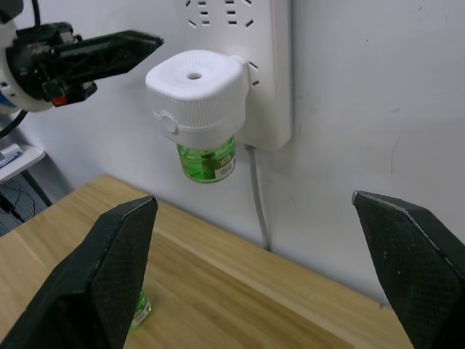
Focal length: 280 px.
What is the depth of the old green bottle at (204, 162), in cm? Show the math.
Physical span ≈ 3.9 cm
Edges: (182, 165), (234, 158)
Span in pixels = √((234 − 182)² + (165 − 158)²) = 52 px
Depth = focal length × physical span ÷ span in pixels = 280 × 3.9 ÷ 52 = 21.0 cm
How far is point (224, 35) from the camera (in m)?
0.203
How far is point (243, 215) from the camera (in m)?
0.381
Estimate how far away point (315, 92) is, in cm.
21.8
